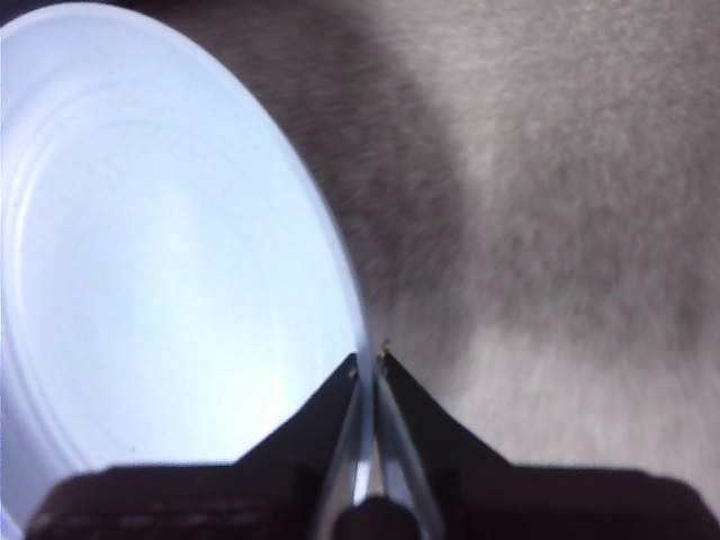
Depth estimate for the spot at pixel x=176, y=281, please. Its depth is about 170 millimeters.
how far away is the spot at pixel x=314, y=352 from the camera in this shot Depth: 151 millimeters.
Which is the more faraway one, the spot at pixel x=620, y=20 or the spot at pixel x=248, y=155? The spot at pixel x=248, y=155 is more distant.
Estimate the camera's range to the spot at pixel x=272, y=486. About 55 millimeters.
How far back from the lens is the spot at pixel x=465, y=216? I'd estimate 147 millimeters.
